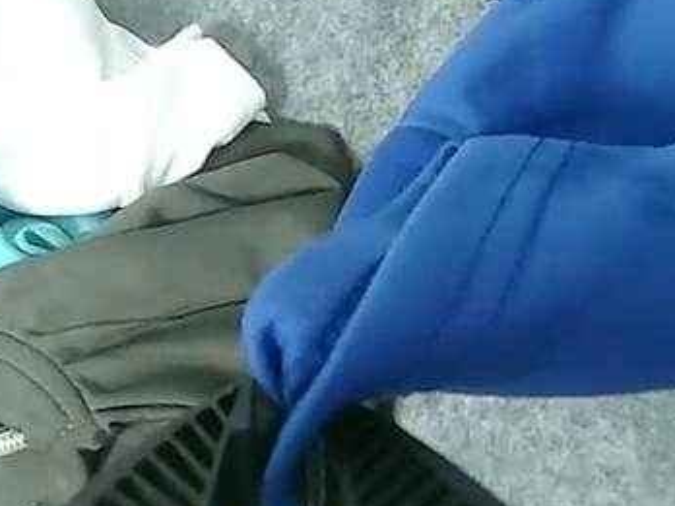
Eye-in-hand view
| the olive shirt near (142,299) range from camera | 0.241 m |
| closest to lens, the surface at (163,474) or the surface at (464,18) | the surface at (163,474) |
| depth of the surface at (171,249) | 0.242 m |
| nearer of the surface at (299,64) and the surface at (276,237) | the surface at (276,237) |
